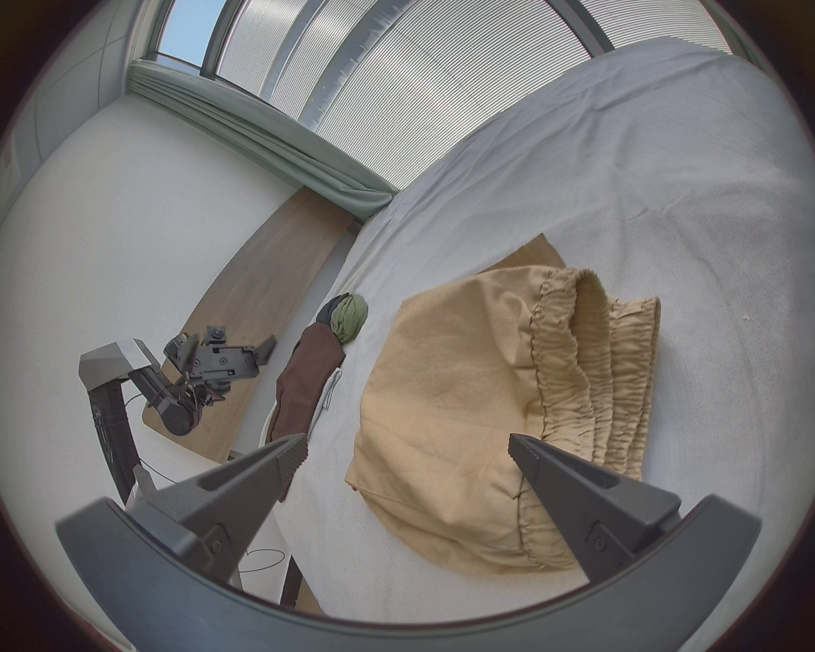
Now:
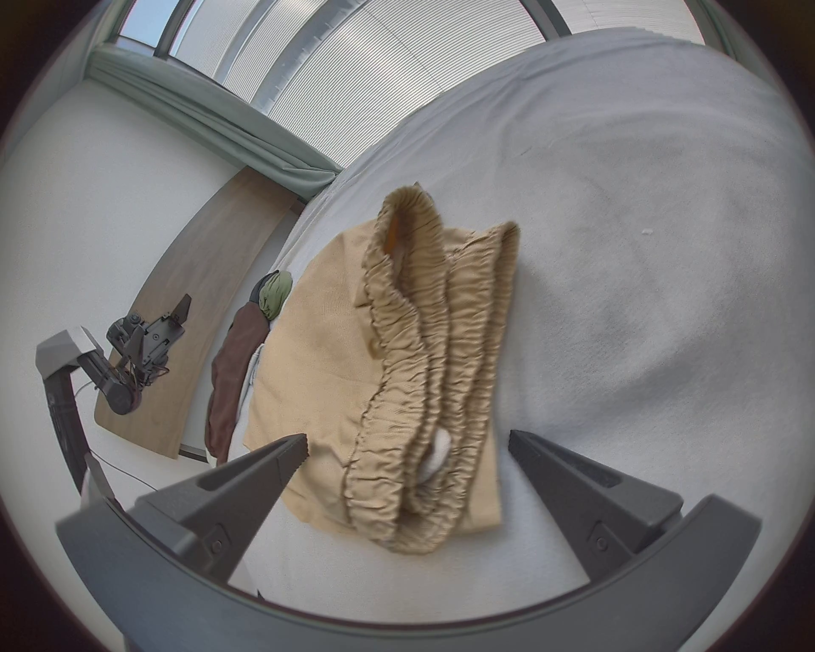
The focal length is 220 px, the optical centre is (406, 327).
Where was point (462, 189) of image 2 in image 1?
[586, 244]
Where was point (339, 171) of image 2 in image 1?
[395, 192]
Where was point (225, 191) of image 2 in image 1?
[284, 210]
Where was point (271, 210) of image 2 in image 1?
[328, 230]
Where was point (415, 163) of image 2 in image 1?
[508, 198]
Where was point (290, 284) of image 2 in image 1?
[366, 309]
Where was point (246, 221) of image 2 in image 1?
[305, 240]
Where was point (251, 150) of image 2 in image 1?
[309, 171]
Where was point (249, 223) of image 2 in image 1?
[308, 242]
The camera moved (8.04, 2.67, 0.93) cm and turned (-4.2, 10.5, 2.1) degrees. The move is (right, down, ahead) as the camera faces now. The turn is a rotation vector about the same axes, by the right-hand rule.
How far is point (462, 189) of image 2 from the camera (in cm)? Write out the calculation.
In image 1: (586, 244)
Lens distortion: too large to triangulate
Depth by eye ≈ 16.8 cm
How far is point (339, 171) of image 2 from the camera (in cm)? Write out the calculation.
In image 1: (395, 192)
Lens distortion: too large to triangulate
Depth by eye ≈ 105.0 cm
